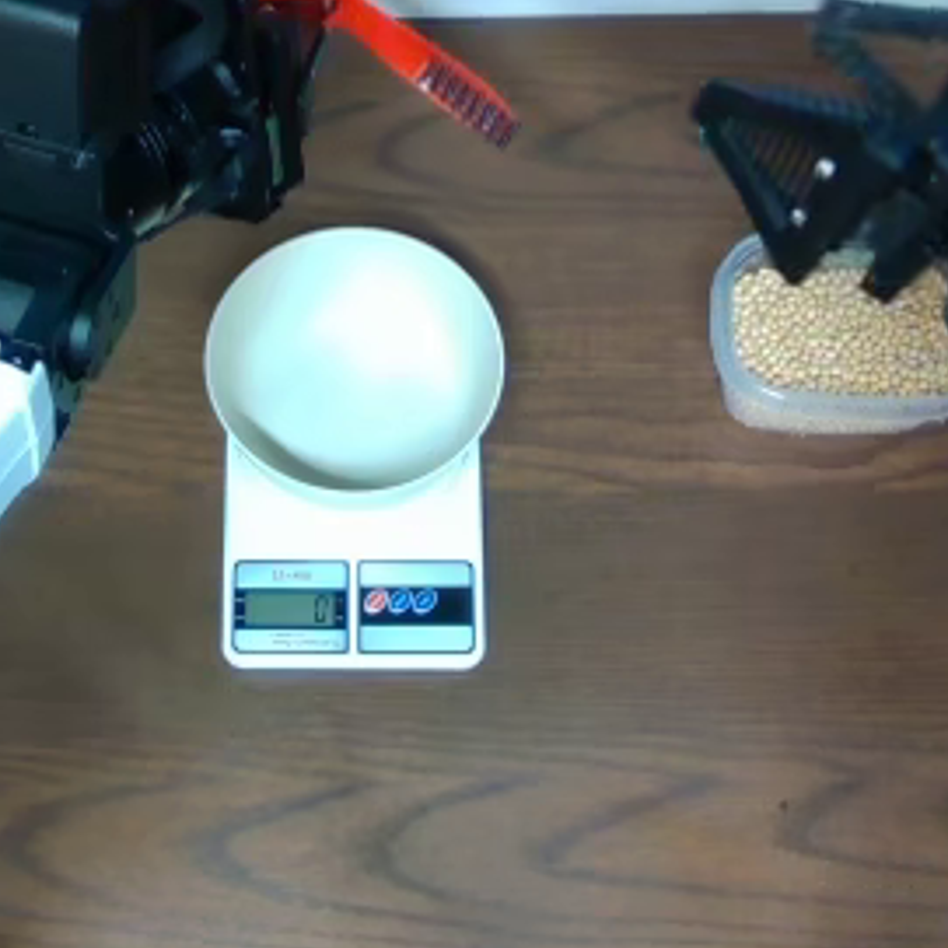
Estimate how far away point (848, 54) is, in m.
0.657
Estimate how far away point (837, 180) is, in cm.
57.1
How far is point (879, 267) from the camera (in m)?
0.589
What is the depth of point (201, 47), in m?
0.635
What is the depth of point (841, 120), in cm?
55.9
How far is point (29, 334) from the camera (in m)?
0.523
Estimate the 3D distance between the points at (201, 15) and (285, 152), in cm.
6.8
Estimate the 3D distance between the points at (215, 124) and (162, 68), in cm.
2.9
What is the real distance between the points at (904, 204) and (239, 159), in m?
0.265
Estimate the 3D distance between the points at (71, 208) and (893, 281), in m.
0.302
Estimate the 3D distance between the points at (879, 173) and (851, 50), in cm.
13.7
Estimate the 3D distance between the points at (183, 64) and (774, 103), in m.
0.224
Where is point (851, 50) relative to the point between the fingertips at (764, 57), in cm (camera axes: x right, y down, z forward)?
4.4, -1.1, 2.5
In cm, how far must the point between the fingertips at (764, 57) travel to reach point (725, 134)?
5.7
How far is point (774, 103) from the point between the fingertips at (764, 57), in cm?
6.5
